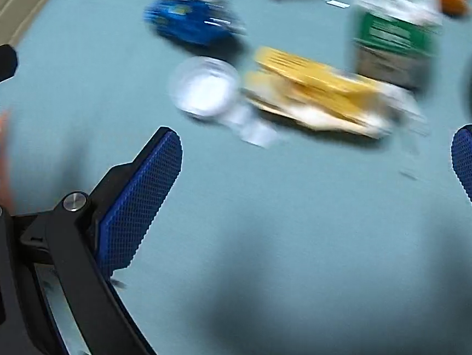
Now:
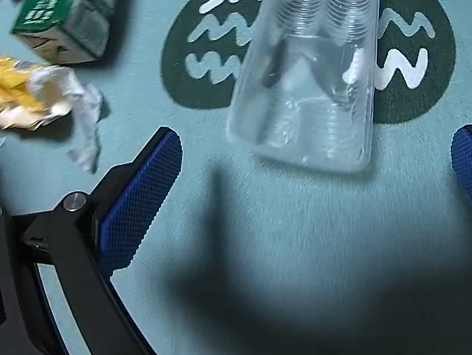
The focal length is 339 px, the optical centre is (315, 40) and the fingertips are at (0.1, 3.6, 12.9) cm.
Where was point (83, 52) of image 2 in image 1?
[408, 77]
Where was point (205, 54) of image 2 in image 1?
out of view
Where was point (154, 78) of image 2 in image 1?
[456, 110]
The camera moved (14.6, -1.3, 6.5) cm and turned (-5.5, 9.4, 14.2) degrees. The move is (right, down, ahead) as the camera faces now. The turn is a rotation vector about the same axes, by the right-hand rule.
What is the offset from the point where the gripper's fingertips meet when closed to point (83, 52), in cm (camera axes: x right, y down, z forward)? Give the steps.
Same point in image 1: (408, 77)
Lens distortion: too large to triangulate
Depth ≈ 14.2 cm
Right of the camera ≈ -11.8 cm
Down from the camera ≈ 0.6 cm
From the fingertips = (right, down, depth) − fingertips = (-11.8, 0.6, 14.2) − (0.1, 3.6, 12.9) = (-11.9, -3.0, 1.3) cm
Between the fingers? no
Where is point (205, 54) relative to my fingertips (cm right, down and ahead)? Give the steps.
Same point in image 1: out of view, so can't triangulate
Depth ≈ 16.1 cm
Right of the camera ≈ -5.5 cm
Down from the camera ≈ 0.7 cm
From the fingertips = (right, down, depth) − fingertips = (-5.5, 0.7, 16.1) − (0.1, 3.6, 12.9) = (-5.6, -2.9, 3.2) cm
Between the fingers? no
